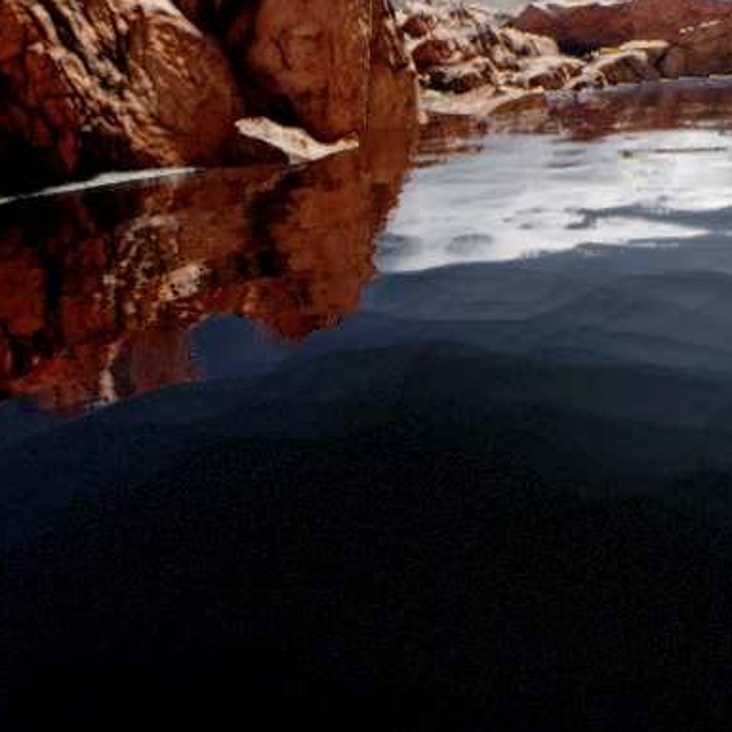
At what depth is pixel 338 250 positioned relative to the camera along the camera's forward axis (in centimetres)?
2289

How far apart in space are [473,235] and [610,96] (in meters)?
63.4

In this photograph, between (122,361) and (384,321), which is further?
(384,321)

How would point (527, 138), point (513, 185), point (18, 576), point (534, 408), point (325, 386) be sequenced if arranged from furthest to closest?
point (527, 138) → point (513, 185) → point (325, 386) → point (534, 408) → point (18, 576)

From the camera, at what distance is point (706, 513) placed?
9515 mm

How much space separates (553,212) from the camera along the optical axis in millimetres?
26680

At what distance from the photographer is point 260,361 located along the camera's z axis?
1464 cm

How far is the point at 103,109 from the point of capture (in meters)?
39.5

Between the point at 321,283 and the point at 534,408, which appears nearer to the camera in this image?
the point at 534,408

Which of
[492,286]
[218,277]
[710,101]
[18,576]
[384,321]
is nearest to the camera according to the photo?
[18,576]

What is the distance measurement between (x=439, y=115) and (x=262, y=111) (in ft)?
87.0

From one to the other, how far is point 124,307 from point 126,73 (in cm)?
3072

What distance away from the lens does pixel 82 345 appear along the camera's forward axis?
15691mm

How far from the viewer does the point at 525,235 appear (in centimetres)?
2371

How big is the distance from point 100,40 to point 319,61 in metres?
16.9

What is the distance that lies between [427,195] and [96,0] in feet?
89.3

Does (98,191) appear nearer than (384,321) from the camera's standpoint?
No

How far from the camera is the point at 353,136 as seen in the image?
52065 millimetres

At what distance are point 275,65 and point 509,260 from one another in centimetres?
3611

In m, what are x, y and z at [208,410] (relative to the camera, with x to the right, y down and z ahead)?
(-3.34, 0.95, 12.56)

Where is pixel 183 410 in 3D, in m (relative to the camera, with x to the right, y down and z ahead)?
(-3.89, 0.95, 12.58)

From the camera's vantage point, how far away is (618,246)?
21911mm

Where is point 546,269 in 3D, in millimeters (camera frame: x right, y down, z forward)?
(5566, -2997, 19934)
